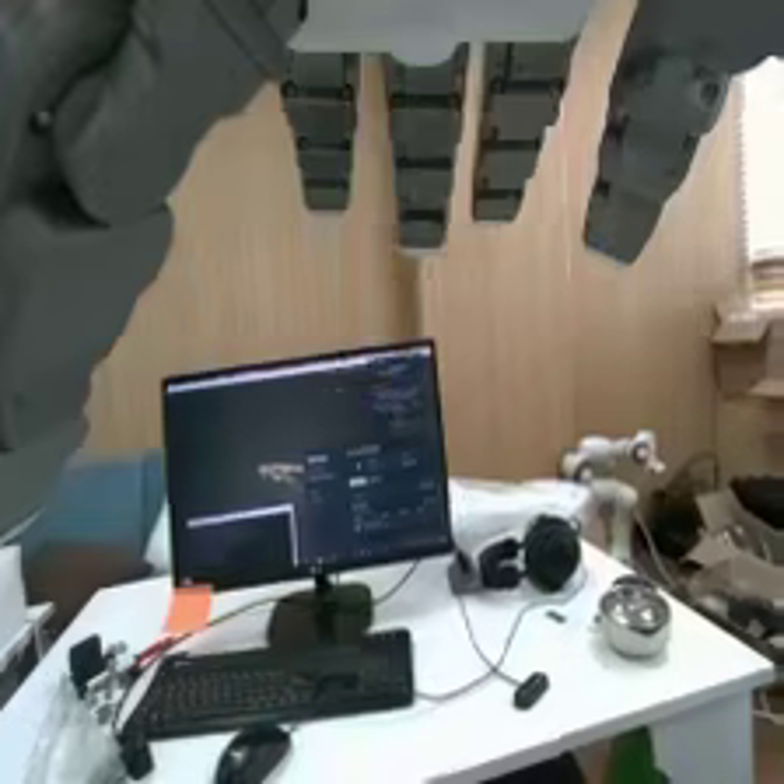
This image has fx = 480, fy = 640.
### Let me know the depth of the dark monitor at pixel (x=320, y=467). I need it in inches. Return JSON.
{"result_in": 37.1}

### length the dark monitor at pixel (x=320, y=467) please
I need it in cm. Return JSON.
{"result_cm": 52.9}

